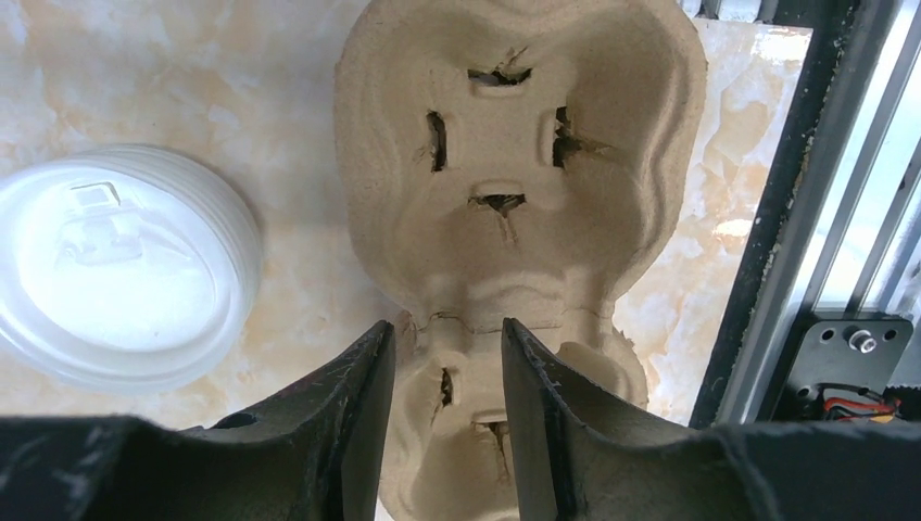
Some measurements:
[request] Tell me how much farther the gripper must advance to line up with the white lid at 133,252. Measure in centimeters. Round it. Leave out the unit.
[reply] 3
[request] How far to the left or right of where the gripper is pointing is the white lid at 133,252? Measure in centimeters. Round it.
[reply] left by 12
